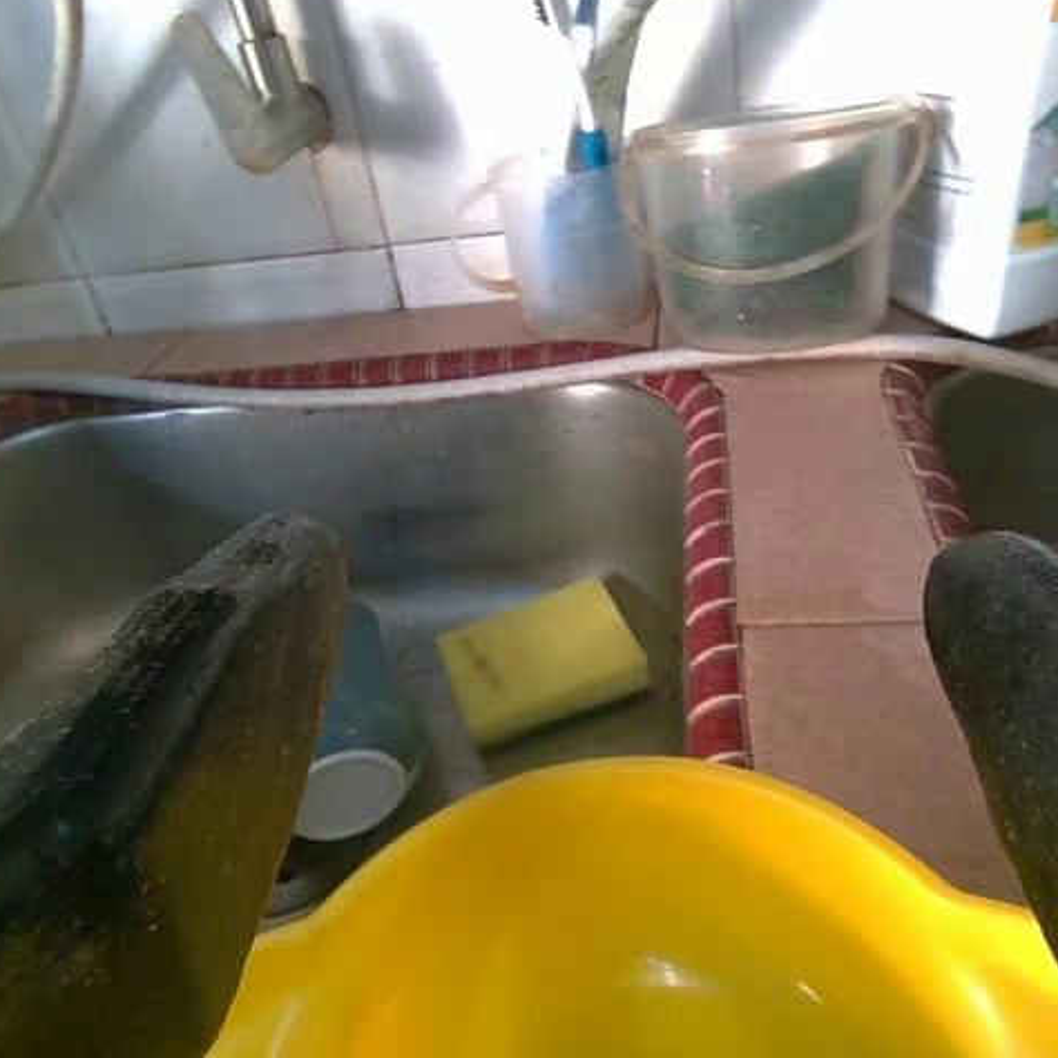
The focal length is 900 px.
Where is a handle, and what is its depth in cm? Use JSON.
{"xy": [922, 114], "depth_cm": 35.0}
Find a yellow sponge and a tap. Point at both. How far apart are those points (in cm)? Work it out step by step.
Yellow sponge: at (561, 655), depth ≈ 44.5 cm
Tap: at (273, 114), depth ≈ 40.4 cm
Difference across the image ≈ 28.2 cm
Depth difference = 44.5 - 40.4 = 4.1 cm
Distance = √(difference across the image² + depth difference²) = √(28.2² + 4.1²) = 28.5 cm
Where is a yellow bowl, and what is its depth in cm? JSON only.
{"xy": [599, 907], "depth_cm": 15.2}
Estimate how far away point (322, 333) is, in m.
0.500
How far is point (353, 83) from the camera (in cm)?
44.8
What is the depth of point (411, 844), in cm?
14.6
